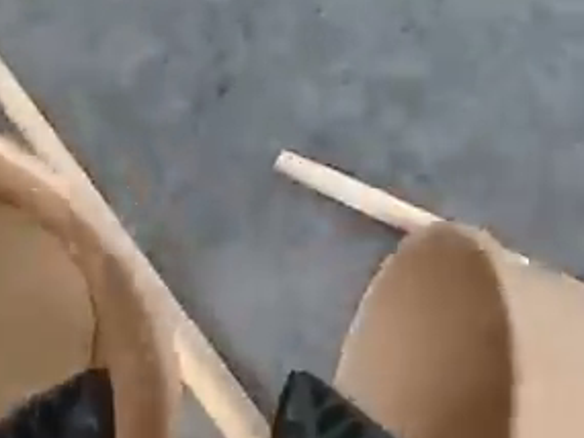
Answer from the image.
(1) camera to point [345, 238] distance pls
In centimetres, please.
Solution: 19.9
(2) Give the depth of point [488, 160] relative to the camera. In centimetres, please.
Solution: 20.3
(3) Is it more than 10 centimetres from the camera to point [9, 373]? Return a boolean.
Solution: True
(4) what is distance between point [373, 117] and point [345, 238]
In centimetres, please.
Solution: 2.6
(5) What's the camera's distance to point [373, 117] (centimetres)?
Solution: 19.9
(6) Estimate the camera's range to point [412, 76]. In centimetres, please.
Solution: 20.0
